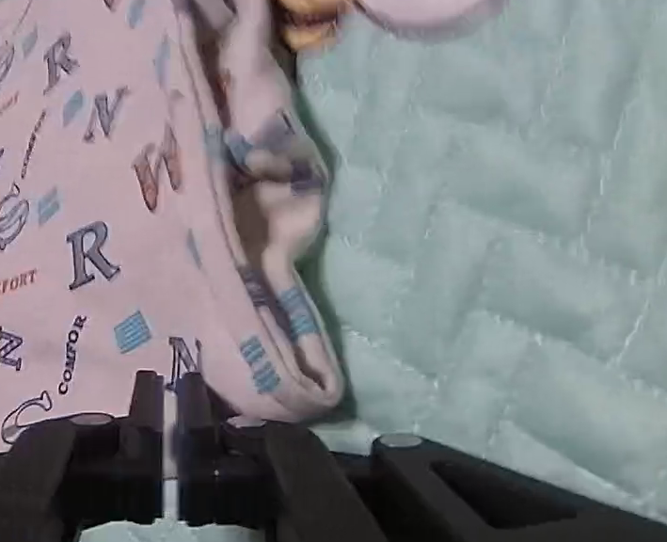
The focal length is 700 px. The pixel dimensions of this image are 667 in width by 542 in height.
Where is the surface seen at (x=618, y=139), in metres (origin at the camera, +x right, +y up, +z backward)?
(0.059, 0.025, -0.134)

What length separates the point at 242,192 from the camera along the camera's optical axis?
0.18 meters

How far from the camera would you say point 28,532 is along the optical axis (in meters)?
0.07

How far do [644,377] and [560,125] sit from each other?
0.06 m

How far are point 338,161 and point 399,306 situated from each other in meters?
0.04

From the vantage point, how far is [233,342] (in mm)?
155

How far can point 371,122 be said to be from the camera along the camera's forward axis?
17.6 centimetres

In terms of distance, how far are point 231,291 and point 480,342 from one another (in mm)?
57

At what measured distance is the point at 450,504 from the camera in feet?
0.26

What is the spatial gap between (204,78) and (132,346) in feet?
0.25

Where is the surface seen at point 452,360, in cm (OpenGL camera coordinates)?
(2.6, -1.9, -14.9)

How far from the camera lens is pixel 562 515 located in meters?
0.08

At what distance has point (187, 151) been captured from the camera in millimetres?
180

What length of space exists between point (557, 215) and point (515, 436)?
1.76 inches

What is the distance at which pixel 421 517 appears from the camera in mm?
80

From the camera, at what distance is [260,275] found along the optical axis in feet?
0.55

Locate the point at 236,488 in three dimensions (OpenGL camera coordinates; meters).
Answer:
(-0.013, -0.031, -0.095)

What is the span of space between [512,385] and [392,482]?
2.26 inches
